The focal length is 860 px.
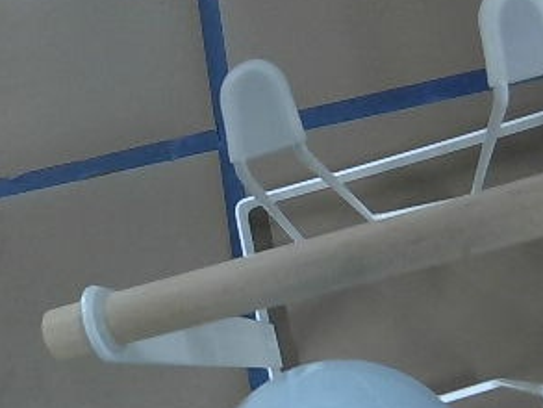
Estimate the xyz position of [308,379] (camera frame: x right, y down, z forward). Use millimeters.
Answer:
(8, 39, 188)

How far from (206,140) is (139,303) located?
203mm

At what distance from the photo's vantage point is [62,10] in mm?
442

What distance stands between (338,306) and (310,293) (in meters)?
0.174

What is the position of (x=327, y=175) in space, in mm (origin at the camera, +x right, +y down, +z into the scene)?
(25, -12, 383)

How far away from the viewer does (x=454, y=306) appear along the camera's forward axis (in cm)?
35.9

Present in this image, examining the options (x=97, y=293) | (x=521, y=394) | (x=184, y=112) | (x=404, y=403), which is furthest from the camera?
(x=184, y=112)

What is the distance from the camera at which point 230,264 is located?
0.207 m

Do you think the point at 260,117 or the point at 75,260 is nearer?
the point at 260,117

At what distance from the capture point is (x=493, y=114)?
0.366 metres

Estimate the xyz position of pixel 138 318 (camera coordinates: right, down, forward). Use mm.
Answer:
(-33, 28, 211)

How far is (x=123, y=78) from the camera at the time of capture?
425 millimetres

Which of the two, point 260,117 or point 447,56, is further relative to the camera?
point 447,56

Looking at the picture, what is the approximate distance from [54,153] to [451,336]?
212mm

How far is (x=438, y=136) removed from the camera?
0.376 m

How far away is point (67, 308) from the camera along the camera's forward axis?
21.3cm

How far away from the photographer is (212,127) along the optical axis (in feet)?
1.334

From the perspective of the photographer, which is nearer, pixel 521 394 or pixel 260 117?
pixel 260 117

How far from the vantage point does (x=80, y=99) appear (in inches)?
16.91

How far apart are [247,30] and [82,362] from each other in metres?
0.174

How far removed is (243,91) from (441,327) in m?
0.172

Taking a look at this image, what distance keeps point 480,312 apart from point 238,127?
0.563 ft

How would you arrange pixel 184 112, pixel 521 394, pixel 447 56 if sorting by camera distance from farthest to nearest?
1. pixel 184 112
2. pixel 447 56
3. pixel 521 394
